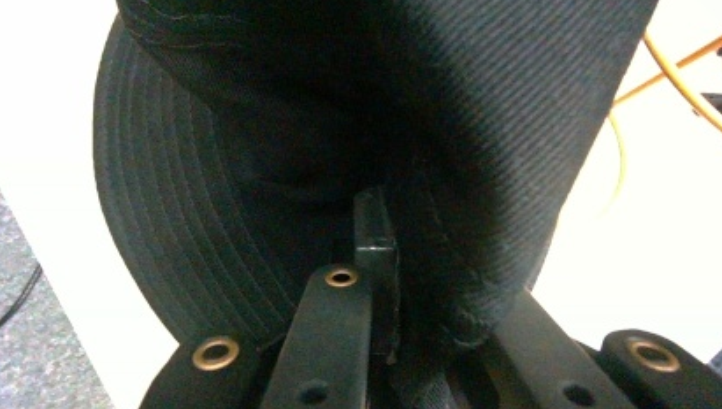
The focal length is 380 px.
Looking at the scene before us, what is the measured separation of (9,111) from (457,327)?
37.0 centimetres

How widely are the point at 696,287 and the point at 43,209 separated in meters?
0.539

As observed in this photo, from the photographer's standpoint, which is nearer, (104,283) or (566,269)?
(104,283)

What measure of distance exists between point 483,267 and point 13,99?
37.6cm

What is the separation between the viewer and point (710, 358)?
329 millimetres

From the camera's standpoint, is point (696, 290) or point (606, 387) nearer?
point (606, 387)

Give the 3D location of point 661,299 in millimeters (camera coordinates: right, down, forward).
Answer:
(261, 83, 332)

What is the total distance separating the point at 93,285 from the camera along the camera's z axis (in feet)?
0.872

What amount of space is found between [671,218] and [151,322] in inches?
17.59

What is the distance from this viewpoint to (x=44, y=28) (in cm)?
30.1

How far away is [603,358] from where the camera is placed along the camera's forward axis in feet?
0.205

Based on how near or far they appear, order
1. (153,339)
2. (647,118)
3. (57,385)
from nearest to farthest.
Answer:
(153,339), (647,118), (57,385)

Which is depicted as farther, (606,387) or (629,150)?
(629,150)

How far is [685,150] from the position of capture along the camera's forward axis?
36.9cm

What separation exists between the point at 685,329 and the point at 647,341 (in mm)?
367

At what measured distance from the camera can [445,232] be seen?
6.3 centimetres

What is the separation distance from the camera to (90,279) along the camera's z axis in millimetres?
266

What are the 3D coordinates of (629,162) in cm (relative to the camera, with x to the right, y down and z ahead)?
(25.1, -3.9, 35.6)

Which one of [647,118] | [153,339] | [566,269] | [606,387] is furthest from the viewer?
[647,118]

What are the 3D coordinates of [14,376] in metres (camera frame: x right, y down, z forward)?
(-0.733, 0.365, 0.794)

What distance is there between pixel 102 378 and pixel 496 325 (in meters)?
0.292

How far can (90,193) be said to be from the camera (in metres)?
0.279

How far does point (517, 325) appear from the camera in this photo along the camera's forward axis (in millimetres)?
65
